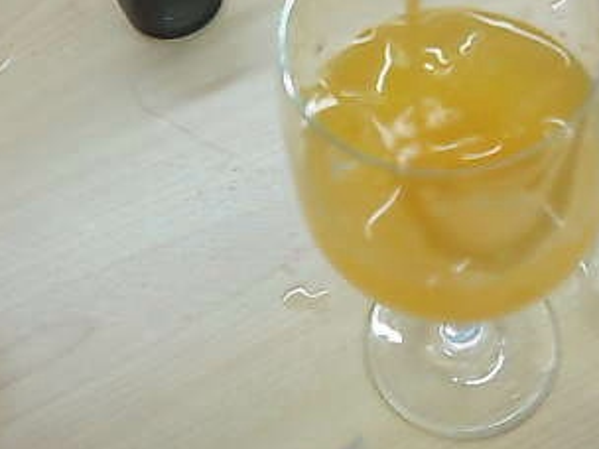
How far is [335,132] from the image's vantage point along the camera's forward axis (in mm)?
202

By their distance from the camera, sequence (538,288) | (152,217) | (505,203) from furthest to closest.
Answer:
(152,217), (538,288), (505,203)

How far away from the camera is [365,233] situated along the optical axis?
19.4 centimetres

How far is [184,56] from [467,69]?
25.1 centimetres

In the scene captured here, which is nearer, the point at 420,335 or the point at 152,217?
the point at 420,335

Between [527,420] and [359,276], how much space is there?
0.16 metres

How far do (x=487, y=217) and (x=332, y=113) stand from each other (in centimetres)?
4.4

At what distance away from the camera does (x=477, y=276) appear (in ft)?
0.63

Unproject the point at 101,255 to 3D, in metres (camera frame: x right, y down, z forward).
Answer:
(-0.086, 0.013, 0.395)

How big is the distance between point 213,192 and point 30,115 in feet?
0.34

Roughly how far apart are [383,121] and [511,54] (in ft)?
0.11

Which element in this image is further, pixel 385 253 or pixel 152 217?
pixel 152 217

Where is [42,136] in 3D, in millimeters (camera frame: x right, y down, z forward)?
(-121, -41, 427)

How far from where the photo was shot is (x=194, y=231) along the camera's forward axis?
0.39 meters

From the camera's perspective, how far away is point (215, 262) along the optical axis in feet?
1.26

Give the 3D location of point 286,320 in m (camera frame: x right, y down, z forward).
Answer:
(-0.005, 0.039, 0.368)

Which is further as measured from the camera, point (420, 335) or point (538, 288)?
point (420, 335)

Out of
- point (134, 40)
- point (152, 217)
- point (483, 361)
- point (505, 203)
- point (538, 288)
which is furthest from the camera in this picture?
point (134, 40)

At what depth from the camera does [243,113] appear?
1.357 ft

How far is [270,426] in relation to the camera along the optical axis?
351mm

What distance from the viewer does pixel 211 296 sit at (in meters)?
0.38

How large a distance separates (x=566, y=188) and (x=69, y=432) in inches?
9.81

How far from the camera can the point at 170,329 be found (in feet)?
1.23
